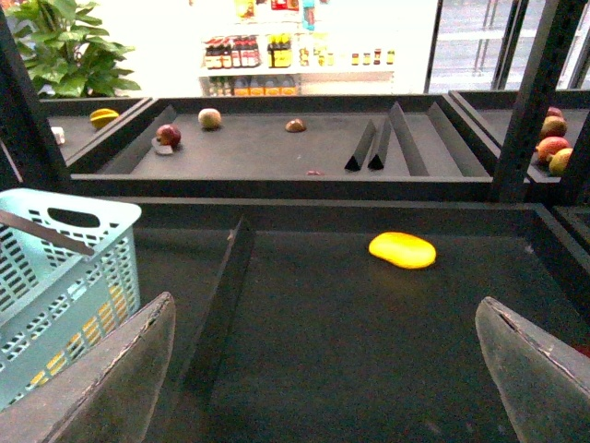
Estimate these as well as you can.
distance camera to the red fruit at (x=167, y=134):
124 centimetres.
the yellow oval fruit at (x=407, y=251) real-world length:
12 centimetres.
Euclidean the red fruit at (x=167, y=134)–the yellow oval fruit at (x=407, y=251):
92 centimetres.
